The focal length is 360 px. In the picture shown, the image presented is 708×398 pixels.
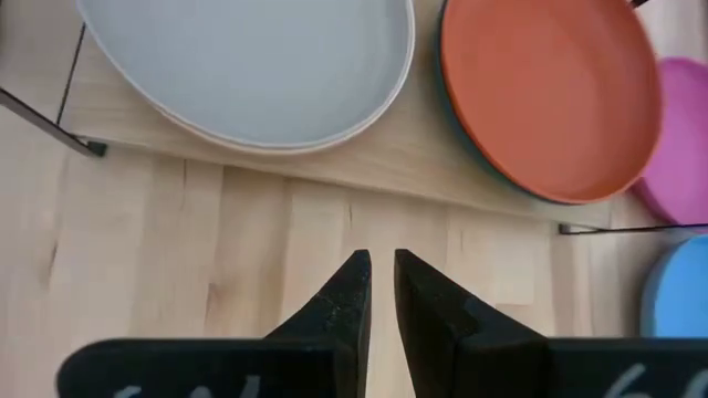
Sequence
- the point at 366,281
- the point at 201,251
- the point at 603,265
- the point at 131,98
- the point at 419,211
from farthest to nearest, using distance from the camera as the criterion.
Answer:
the point at 603,265, the point at 419,211, the point at 201,251, the point at 131,98, the point at 366,281

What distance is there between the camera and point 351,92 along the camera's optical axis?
9.06 inches

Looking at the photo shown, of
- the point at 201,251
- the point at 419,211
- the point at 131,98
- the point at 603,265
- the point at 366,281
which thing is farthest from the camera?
the point at 603,265

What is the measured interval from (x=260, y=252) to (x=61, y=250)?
4.74 inches

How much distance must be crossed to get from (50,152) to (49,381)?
0.457 ft

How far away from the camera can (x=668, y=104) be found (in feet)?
1.373

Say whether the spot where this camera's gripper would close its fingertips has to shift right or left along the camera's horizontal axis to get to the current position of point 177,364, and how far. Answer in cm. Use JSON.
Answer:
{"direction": "left", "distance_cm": 2.8}

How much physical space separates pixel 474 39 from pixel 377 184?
0.427 ft

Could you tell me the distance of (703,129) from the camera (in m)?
0.429

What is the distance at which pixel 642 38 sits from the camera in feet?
0.937

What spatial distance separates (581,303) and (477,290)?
0.119 meters

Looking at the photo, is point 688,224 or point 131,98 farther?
point 688,224

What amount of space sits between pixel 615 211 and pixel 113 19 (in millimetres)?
451

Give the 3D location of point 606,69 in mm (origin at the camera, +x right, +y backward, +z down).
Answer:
(211, -295, -110)

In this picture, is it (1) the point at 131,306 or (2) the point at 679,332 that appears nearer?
(1) the point at 131,306

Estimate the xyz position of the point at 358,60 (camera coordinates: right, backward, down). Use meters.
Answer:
(0.004, -0.237, -0.093)

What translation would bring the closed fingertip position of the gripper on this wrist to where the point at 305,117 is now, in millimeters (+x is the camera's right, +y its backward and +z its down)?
(-39, -110, -69)

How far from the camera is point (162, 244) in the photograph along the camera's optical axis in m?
0.238

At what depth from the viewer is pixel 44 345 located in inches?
8.33

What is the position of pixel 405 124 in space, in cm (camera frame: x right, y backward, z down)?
(3.8, -25.6, -5.5)

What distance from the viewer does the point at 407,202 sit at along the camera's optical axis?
29.8 centimetres

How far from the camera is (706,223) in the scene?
15.40 inches

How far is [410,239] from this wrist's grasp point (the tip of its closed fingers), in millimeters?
190

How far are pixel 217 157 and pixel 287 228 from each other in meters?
0.077

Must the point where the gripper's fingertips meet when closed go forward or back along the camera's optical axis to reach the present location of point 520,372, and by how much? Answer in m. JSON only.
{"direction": "back", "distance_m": 0.067}

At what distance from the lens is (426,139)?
259 mm

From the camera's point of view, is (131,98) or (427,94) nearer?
(131,98)
